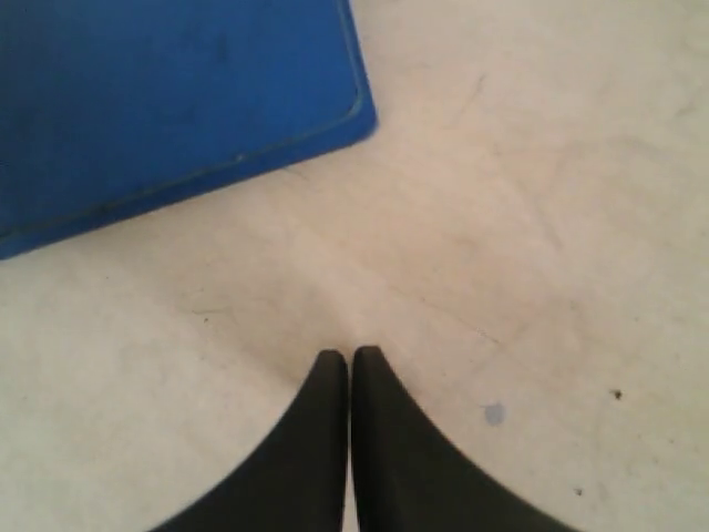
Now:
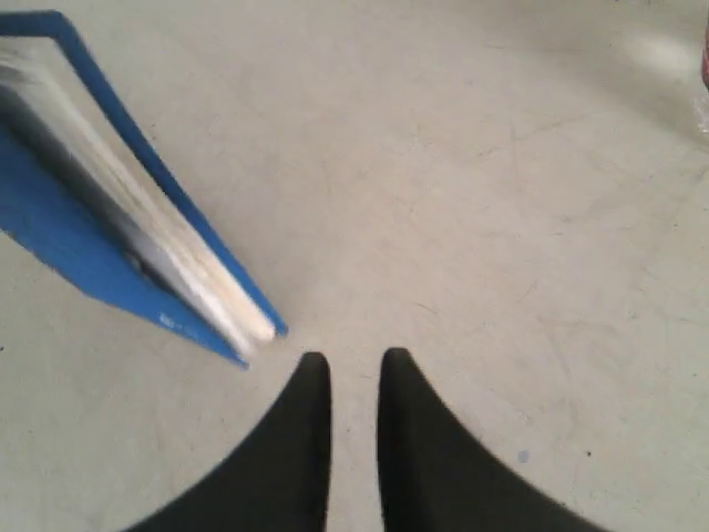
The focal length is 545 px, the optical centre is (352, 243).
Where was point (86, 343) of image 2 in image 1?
out of view
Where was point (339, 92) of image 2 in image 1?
out of view
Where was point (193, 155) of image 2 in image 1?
out of view
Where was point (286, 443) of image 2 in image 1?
on the gripper
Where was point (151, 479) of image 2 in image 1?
out of view
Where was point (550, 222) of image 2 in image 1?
out of view
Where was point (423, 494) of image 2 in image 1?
on the gripper
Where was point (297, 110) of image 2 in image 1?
out of view
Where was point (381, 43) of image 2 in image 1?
out of view
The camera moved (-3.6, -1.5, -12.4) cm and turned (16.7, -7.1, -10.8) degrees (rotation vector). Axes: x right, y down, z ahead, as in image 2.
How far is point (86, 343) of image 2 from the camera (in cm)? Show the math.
In image 1: out of view, so can't triangulate
Estimated depth ~ 34.5 cm
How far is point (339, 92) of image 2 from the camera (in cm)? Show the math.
In image 1: out of view, so can't triangulate
Estimated depth ~ 33.9 cm
